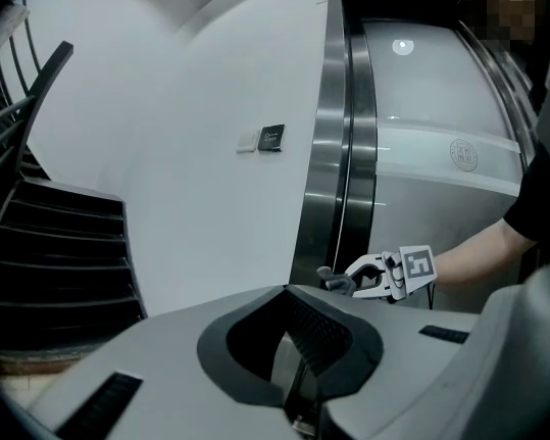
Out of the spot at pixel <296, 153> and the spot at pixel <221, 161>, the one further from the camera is the spot at pixel <221, 161>.
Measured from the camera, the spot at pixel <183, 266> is 25.0 in away.
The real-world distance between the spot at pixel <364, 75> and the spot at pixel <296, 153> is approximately 22.2 in.
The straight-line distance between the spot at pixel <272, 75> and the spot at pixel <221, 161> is 16.5 in.
